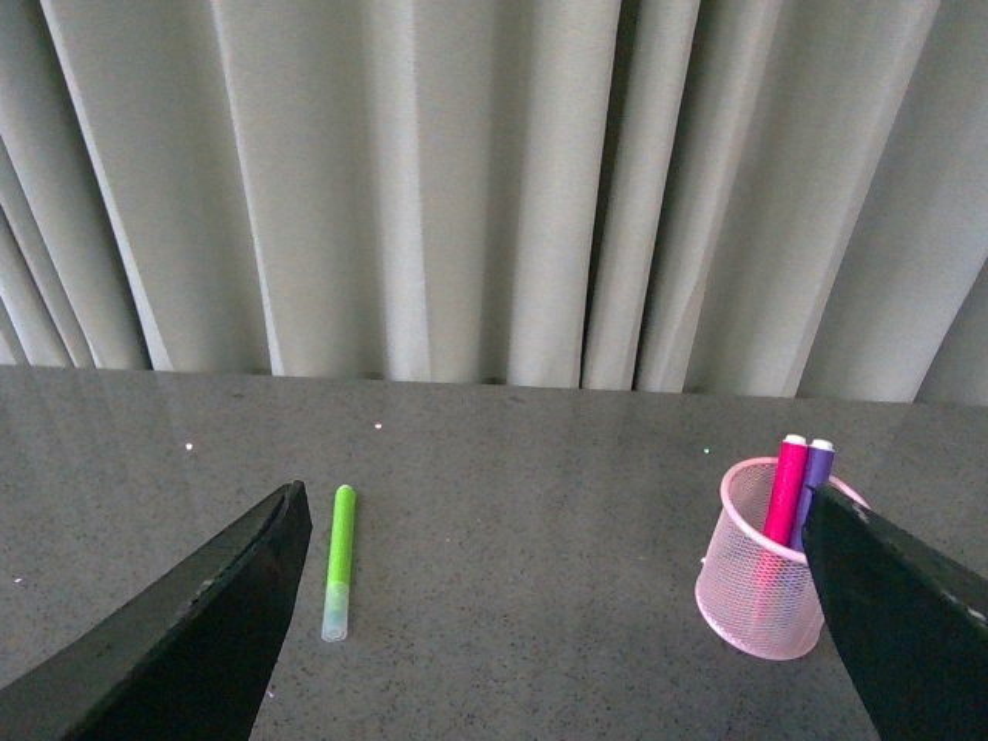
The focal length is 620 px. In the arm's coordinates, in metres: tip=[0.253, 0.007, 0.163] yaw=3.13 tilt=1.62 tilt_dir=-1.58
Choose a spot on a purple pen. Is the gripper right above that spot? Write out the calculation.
Purple pen: pixel (822, 448)
Where the gripper would land: below the picture
Offset right in the picture ≈ 0.185 m
Offset up in the picture ≈ 0.217 m
Picture right, in the arm's axes = (cos(yaw), sin(yaw)) = (cos(3.13), sin(3.13)) = (-1.000, 0.012)
Picture up, in the arm's axes = (-sin(yaw), cos(yaw)) = (-0.012, -1.000)
Move = offset right × picture right + offset up × picture up = 0.185 × (-1.000, 0.012) + 0.217 × (-0.012, -1.000) = (-0.188, -0.215) m
Target = tip + move = (0.253, 0.007) + (-0.188, -0.215) = (0.065, -0.208) m
Distance to move = √((-0.188)² + (-0.215)²) = 0.286 m
Lined up (within 0.02 m)? 0.286 ≥ 0.02, so no
